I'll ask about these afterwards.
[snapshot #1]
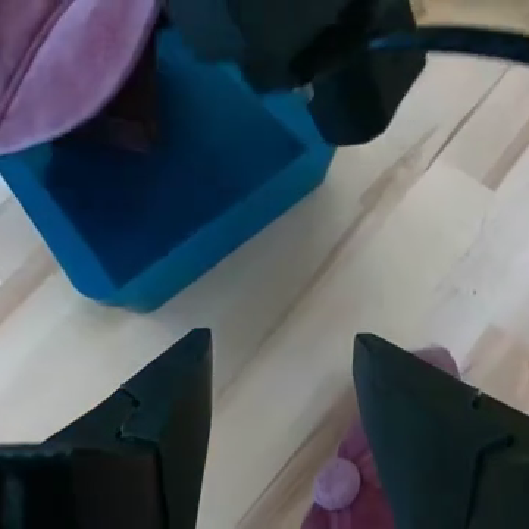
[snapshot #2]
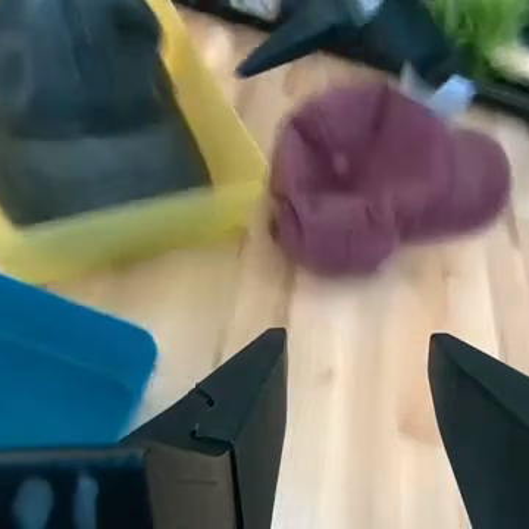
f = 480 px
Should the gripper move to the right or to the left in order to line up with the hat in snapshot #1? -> left
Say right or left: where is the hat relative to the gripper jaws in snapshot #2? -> right
